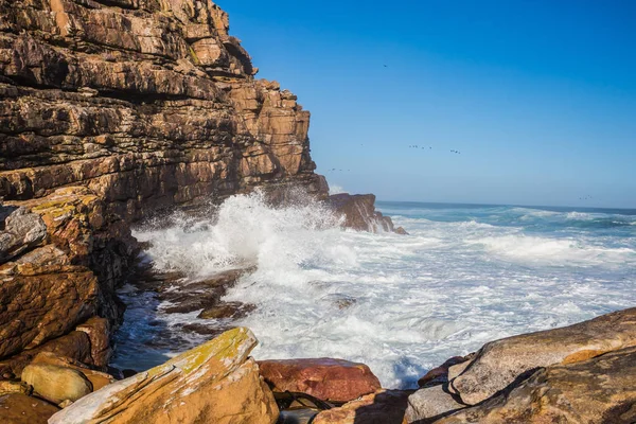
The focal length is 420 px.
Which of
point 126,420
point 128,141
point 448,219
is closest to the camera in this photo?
point 126,420

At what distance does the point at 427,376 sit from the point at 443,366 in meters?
0.41

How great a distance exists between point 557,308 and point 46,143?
20.8m

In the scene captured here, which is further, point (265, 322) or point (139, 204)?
point (139, 204)

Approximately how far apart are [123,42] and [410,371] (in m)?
25.8

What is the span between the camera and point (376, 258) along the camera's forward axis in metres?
19.8

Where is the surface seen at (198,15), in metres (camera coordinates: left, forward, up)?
(9.82, 34.28, 16.20)

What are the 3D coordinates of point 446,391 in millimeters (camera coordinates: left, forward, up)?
(-1074, 3471, -1499)

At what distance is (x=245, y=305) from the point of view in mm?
11594

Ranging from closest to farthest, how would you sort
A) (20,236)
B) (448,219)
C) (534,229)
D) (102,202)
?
(20,236), (102,202), (534,229), (448,219)

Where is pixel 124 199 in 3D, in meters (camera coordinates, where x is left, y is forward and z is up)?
(9.95, 21.41, 0.63)

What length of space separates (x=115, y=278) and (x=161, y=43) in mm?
20358

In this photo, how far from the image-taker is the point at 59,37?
73.7 ft

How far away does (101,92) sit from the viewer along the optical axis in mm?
23500

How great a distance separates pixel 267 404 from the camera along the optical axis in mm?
4660

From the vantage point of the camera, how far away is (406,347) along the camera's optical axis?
899cm

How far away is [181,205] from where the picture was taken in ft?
86.8

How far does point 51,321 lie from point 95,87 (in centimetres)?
2054

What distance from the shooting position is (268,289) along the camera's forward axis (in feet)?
43.1

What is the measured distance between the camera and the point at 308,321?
1041 centimetres

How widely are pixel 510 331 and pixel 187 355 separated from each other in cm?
787

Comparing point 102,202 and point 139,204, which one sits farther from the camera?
point 139,204

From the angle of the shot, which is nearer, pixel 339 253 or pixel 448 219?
pixel 339 253
